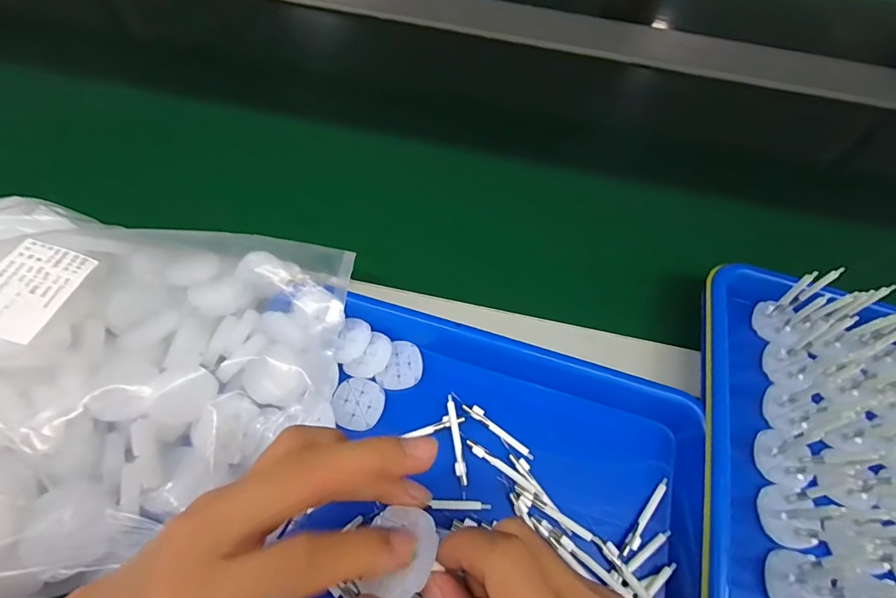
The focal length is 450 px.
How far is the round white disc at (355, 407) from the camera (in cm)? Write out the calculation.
Endpoints: (358, 377), (358, 431)
True span ≈ 3.8 cm
Span in pixels = 431 − 377 = 54 px
Depth = focal length × true span ÷ span in pixels = 450 × 3.8 ÷ 54 = 31.7 cm
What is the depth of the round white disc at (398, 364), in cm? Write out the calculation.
Endpoints: (398, 340), (398, 390)
True span ≈ 3.7 cm
Span in pixels = 390 − 340 = 50 px
Depth = focal length × true span ÷ span in pixels = 450 × 3.7 ÷ 50 = 33.3 cm
